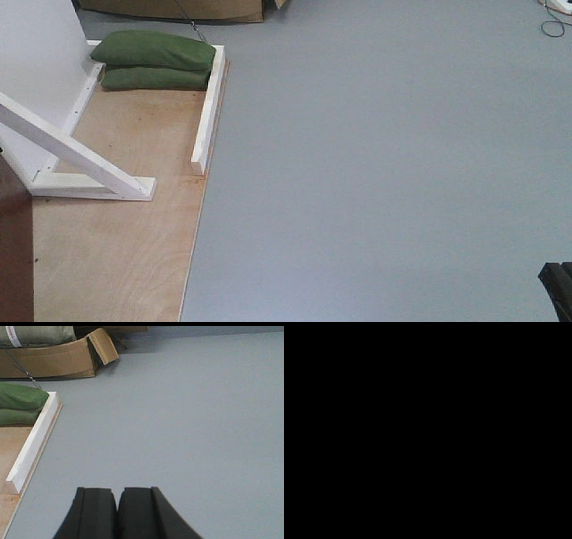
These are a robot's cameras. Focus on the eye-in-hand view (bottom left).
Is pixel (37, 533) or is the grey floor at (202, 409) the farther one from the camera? grey floor at (202, 409)
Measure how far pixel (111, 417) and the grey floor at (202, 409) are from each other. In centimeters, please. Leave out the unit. 46.9
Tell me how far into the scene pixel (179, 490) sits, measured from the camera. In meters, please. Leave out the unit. 1.280
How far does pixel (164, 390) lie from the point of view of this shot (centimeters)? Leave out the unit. 186.0
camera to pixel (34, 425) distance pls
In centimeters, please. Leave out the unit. 151.0
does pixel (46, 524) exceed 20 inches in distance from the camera Yes.
